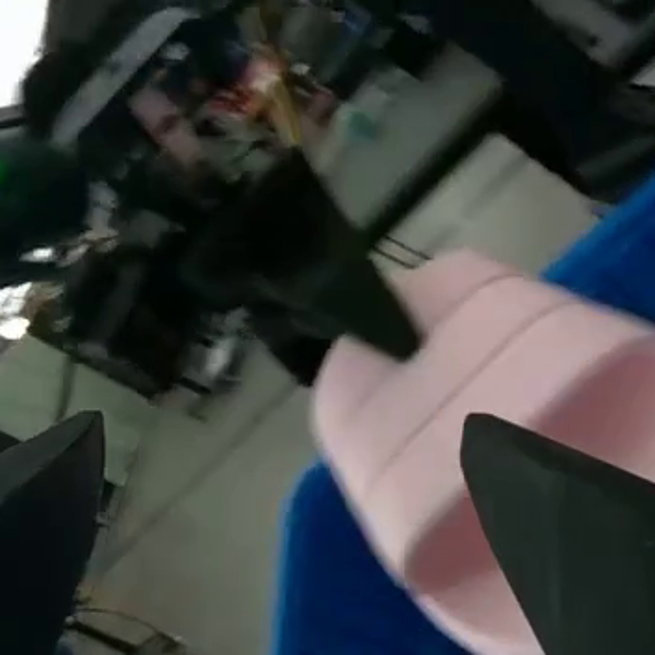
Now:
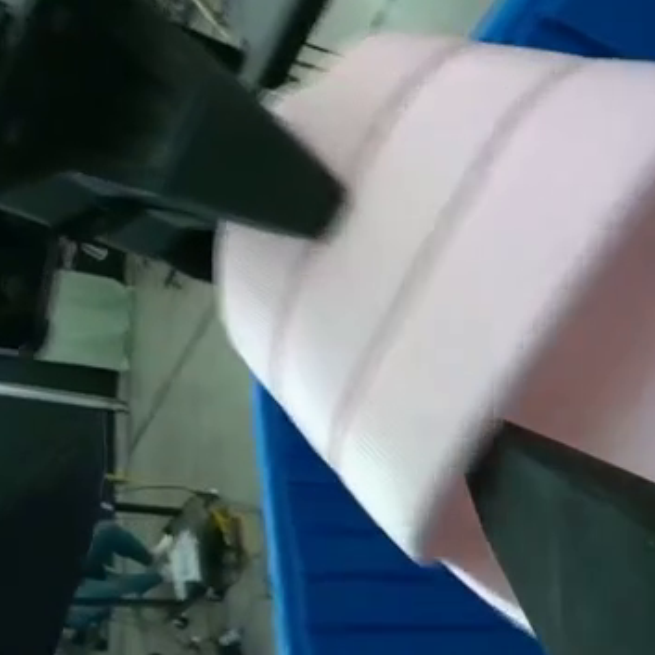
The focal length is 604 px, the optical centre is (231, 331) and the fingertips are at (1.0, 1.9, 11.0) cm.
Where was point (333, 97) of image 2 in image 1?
[431, 280]
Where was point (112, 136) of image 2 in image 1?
[288, 262]
